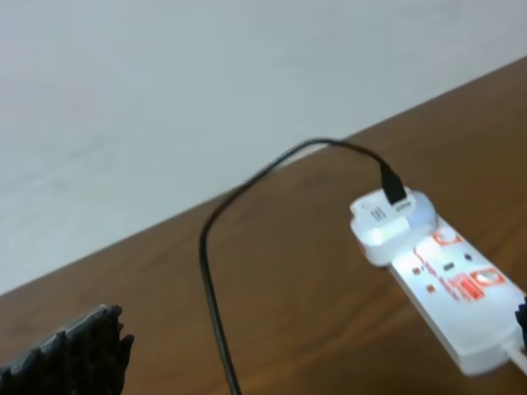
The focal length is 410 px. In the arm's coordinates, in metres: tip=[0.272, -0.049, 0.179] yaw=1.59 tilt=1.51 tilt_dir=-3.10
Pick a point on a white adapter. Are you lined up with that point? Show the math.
White adapter: at (390, 223)
Where the gripper would land, going straight down: below the picture
Error right in the picture ~ 0.026 m
Error up in the picture ~ 0.209 m
Picture right, in the arm's axes = (cos(yaw), sin(yaw)) = (cos(1.59), sin(1.59)) = (-0.019, 1.000)
Picture up, in the arm's axes = (-sin(yaw), cos(yaw)) = (-1.000, -0.019)
Move = error right * picture right + error up * picture up = 0.026 * (-0.019, 1.000) + 0.209 * (-1.000, -0.019) = (-0.209, 0.022) m
Goal = tip + move = (0.272, -0.049) + (-0.209, 0.022) = (0.063, -0.027) m
Distance to move = sqrt((-0.209)**2 + 0.022**2) = 0.210 m
Lined up (within 0.02 m)? 0.210 >= 0.02, so no
